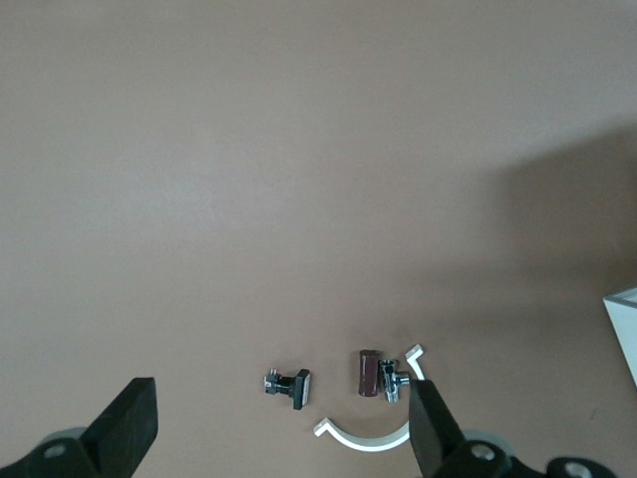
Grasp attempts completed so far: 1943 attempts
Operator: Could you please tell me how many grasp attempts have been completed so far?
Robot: 1943 attempts
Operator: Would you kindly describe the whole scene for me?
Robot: A plain beige surface fills most of the view, with a soft shadow on the right side. Near the bottom, between two black gripper fingers, there are a small black and silver part, a dark brown cylindrical piece, another shiny metallic part and a curved white piece. The corner of a white, box-like object is partly visible at the right edge.
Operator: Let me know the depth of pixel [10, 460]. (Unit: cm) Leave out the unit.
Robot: 66.7
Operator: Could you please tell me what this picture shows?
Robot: It shows a few small objects, including a curved white piece and some metallic and dark parts, lying on a plain beige surface near a pair of black gripper fingers.
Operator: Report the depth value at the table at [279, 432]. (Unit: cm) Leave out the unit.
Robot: 64.7
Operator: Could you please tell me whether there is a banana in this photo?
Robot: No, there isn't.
